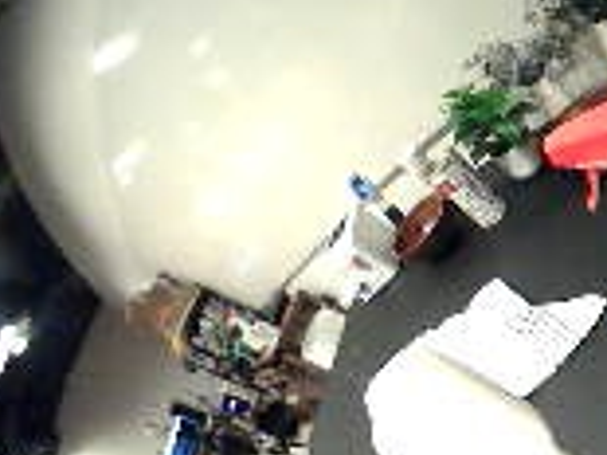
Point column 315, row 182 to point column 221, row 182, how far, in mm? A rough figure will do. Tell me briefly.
Straight line: 481mm.
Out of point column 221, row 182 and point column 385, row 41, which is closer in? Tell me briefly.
Point column 385, row 41 sits closer.
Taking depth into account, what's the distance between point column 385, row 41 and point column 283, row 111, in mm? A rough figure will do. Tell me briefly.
Looks like 407mm.
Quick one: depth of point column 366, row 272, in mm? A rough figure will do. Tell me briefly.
The depth is 835mm.
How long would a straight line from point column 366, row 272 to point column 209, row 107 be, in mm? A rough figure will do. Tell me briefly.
It comes to 835mm.
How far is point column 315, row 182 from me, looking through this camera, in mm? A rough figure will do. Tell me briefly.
Roughly 1177mm from the viewpoint.
